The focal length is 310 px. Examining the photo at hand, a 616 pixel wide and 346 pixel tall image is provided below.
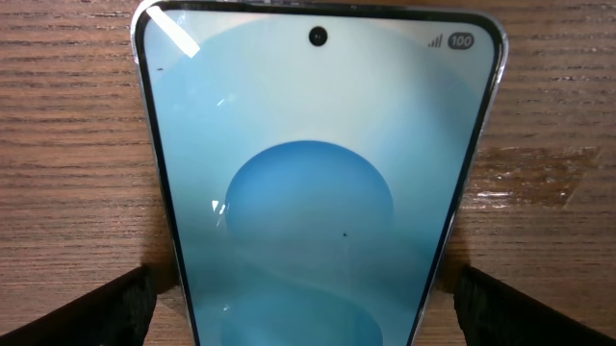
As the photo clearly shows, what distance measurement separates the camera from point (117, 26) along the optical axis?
0.07 metres

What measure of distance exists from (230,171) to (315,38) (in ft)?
0.11

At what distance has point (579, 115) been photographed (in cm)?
7.3

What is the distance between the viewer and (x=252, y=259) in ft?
0.28

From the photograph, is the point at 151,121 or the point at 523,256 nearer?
the point at 151,121

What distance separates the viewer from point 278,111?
67 millimetres

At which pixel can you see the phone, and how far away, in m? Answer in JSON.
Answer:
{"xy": [318, 192], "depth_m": 0.076}

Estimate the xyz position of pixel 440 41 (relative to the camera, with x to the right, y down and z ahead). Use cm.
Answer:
(2.6, -2.6, 6.2)

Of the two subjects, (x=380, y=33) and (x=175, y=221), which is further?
(x=175, y=221)

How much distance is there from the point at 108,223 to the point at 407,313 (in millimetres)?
93

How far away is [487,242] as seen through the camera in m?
0.09

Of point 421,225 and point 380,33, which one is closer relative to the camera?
point 380,33

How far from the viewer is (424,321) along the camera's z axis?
106 millimetres

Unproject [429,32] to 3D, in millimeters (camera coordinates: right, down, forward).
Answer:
(24, -28, 61)

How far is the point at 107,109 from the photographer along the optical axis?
7.3cm

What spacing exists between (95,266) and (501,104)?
0.399 feet

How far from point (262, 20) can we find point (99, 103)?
0.144 ft

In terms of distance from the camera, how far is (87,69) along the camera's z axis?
69 millimetres
